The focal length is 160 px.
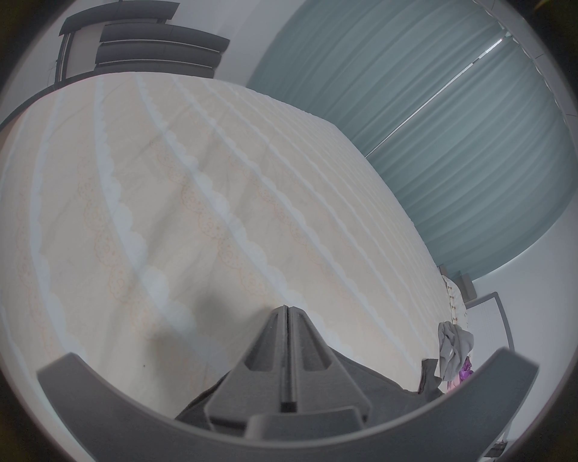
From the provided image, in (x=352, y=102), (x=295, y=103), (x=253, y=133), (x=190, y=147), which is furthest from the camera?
(x=295, y=103)

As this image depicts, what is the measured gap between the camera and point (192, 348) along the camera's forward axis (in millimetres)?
74

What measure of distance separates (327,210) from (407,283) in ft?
0.97

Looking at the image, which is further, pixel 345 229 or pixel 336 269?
pixel 345 229

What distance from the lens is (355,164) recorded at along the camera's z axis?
0.58m

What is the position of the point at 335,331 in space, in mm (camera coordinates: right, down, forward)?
(49, 104, 141)

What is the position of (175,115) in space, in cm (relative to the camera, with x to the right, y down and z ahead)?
(-15.6, -16.1, 15.5)

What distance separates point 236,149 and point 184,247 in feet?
0.50

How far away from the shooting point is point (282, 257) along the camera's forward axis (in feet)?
0.49

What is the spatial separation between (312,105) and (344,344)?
183.7 centimetres

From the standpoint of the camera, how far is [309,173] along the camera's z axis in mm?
269

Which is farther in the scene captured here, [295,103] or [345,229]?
[295,103]

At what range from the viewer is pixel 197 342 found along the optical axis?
7.8cm

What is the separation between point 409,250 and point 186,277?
0.63 m

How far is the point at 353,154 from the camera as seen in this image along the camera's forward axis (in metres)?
0.68

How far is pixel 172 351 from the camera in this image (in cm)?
6.6

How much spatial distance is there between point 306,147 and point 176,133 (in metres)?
0.27

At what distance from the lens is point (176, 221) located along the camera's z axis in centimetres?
10.6

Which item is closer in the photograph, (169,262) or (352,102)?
(169,262)

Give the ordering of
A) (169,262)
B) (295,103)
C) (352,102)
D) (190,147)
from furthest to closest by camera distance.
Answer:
1. (295,103)
2. (352,102)
3. (190,147)
4. (169,262)

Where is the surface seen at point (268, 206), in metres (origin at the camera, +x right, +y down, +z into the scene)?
(-0.022, -0.028, 0.172)

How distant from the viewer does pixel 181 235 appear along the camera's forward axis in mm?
104

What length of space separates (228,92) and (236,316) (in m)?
0.45
